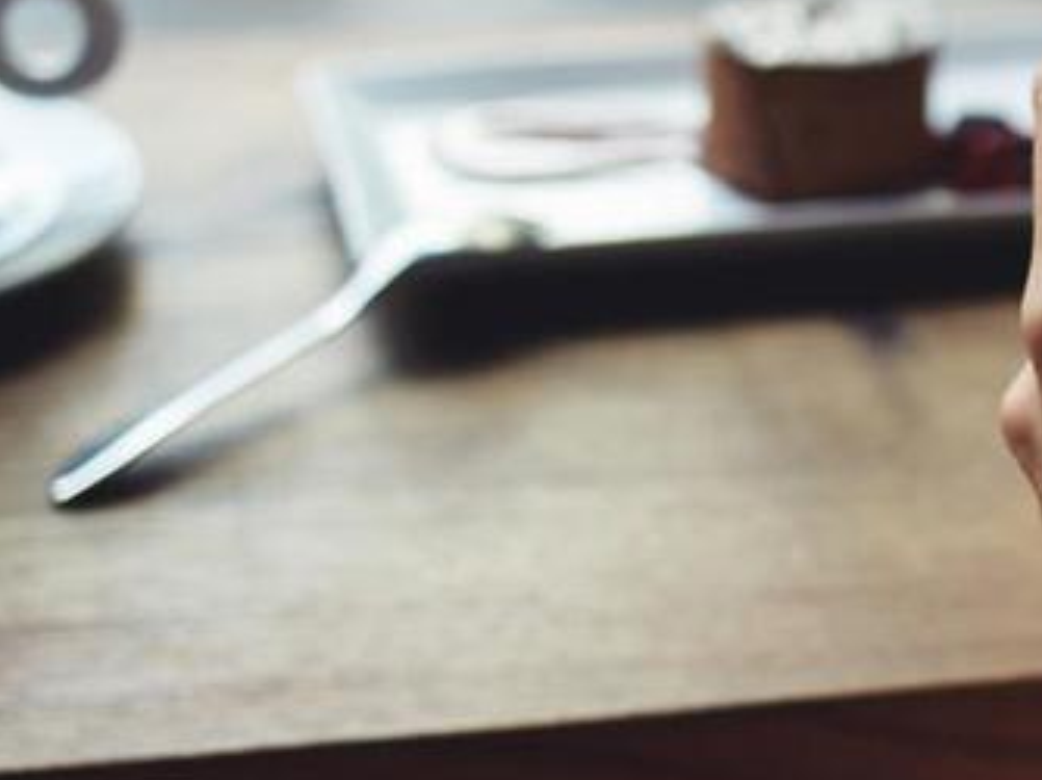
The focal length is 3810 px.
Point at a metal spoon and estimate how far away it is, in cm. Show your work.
Position in the image: (276, 347)
Edge pixels: (45, 491), (500, 216)
Size in pixels = √((500 − 45)² + (491 − 216)²) = 532 px
Physical size ≈ 10.7 cm
Depth = focal length × physical size ÷ size in pixels = 3810 × 10.7 ÷ 532 = 76.6 cm
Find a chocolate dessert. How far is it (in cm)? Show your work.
Position in the image: (822, 95)
Edge pixels: (712, 98), (928, 85)
Size in pixels = √((928 − 712)² + (98 − 85)²) = 216 px
Physical size ≈ 4.7 cm
Depth = focal length × physical size ÷ size in pixels = 3810 × 4.7 ÷ 216 = 82.9 cm
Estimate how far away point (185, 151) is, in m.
0.864
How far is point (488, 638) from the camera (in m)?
0.700
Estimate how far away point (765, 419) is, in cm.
77.8
